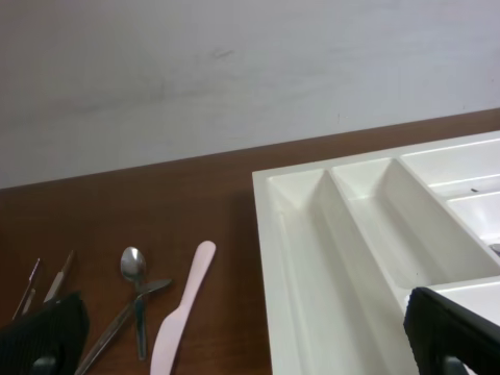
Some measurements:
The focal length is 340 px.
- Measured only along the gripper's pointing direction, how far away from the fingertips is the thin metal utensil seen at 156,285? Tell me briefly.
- 0.200 meters more.
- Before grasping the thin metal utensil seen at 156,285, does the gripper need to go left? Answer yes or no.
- Yes
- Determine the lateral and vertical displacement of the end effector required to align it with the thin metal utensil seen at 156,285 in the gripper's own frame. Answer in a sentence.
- Shift 0.096 meters left and 0.173 meters down.
